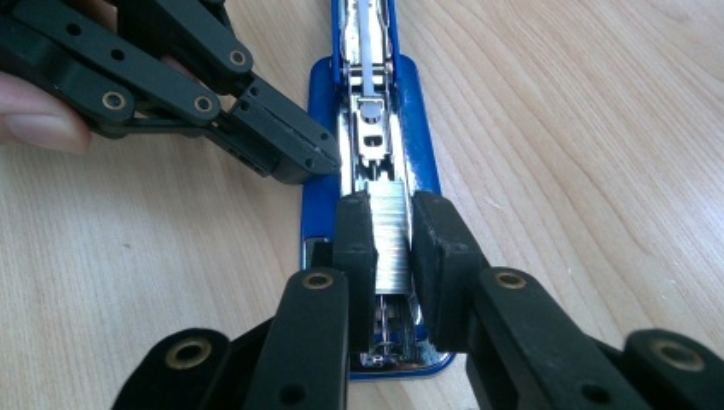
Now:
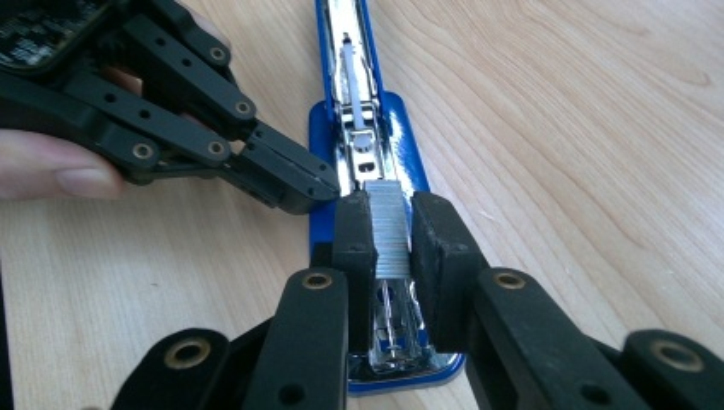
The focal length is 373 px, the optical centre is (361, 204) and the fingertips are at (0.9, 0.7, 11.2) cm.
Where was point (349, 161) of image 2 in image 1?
[353, 131]
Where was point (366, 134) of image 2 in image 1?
[375, 102]
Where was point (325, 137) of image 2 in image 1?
[327, 99]
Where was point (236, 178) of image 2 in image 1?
[225, 140]
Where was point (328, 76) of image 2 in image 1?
[338, 29]
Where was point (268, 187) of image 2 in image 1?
[261, 154]
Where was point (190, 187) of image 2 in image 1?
[171, 141]
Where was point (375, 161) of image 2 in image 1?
[383, 134]
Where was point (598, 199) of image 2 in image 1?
[610, 197]
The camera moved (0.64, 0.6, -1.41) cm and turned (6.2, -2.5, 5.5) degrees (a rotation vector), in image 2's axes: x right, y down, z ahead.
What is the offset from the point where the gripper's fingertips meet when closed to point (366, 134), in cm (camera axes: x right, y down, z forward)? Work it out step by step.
Same point in image 1: (375, 102)
Lens distortion: small
With the camera's turn undone = (375, 102) rotated by (-6.2, 2.5, -5.5) degrees = (383, 142)
Shift in x = 383 - 366 = 17 px
Pixels from centre = 383 - 361 = 22 px
Depth = (focal length * move right - pixels from centre * move ahead) / shift = (373 * 0.64 - 22 * (-1.41)) / 17 = (238.72 - (-31.02)) / 17 = 269.74 / 17 = 15.9 cm
Right of the camera = (x - centre x) * depth / focal length = (366 - 361) * 15.9 / 373 = 0.2 cm
Down from the camera = (y - centre y) * depth / focal length = (134 - 204) * 15.9 / 373 = -3.0 cm
From the fingertips = (right, down, depth) - fingertips = (0.2, -3.0, 15.9) - (0.9, 0.7, 11.2) = (-0.7, -3.7, 4.7) cm
Between the fingers? no
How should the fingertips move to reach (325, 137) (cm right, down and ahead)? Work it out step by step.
Same point in image 1: (327, 99)
Lens distortion: small
With the camera's turn undone = (327, 99) rotated by (-6.2, 2.5, -5.5) degrees = (336, 145)
Shift in x = 336 - 325 = 11 px
Pixels from centre = 336 - 361 = -25 px
Depth = (focal length * move right - pixels from centre * move ahead) / shift = (373 * 0.64 - (-25) * (-1.41)) / 11 = (238.72 - 35.25) / 11 = 203.47 / 11 = 18.5 cm
Right of the camera = (x - centre x) * depth / focal length = (325 - 361) * 18.5 / 373 = -1.8 cm
Down from the camera = (y - centre y) * depth / focal length = (137 - 204) * 18.5 / 373 = -3.3 cm
From the fingertips = (right, down, depth) - fingertips = (-1.8, -3.3, 18.5) - (0.9, 0.7, 11.2) = (-2.7, -4.0, 7.3) cm
Between the fingers? no
